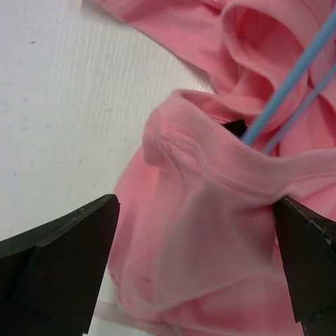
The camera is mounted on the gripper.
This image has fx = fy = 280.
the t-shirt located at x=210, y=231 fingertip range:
27 mm
